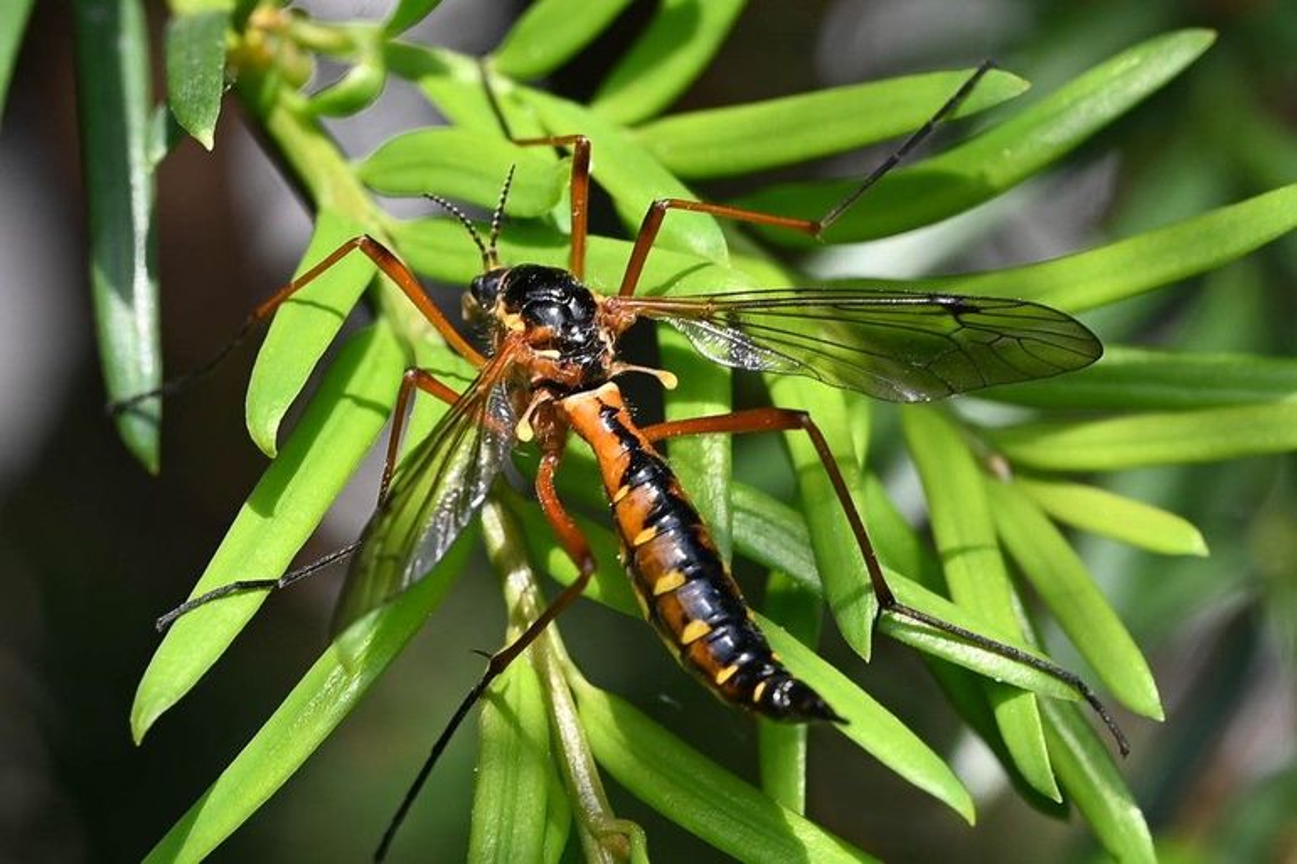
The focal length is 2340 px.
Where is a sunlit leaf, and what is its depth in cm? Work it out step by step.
Pixel: (277, 516)
Edges: (135, 738), (391, 337)
Size in pixels = √((391 - 135)² + (738 - 337)²) = 476 px
Actual size ≈ 1.8 cm
Distance from the camera = focal length · actual size / size in pixels = 2340 · 1.8 / 476 = 8.8 cm
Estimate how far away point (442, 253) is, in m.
0.10
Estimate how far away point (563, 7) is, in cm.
10.5
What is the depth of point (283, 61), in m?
0.10
